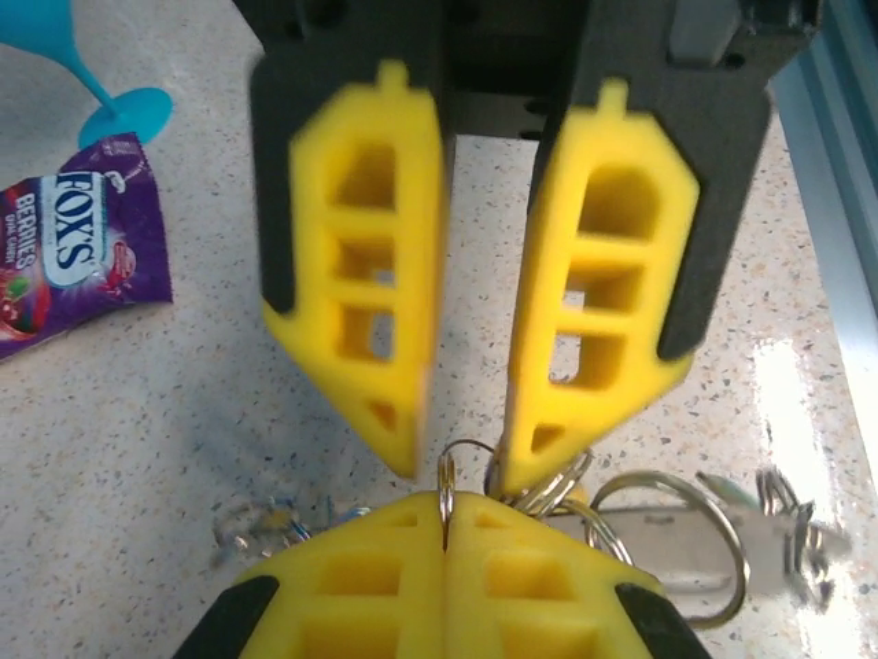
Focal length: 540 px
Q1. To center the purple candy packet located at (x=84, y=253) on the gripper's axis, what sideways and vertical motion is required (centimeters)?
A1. 20 cm left and 2 cm down

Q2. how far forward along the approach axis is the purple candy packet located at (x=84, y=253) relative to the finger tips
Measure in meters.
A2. 0.20 m

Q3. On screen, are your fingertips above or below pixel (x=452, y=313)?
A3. below

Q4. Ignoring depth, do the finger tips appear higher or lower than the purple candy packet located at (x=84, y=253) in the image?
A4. lower

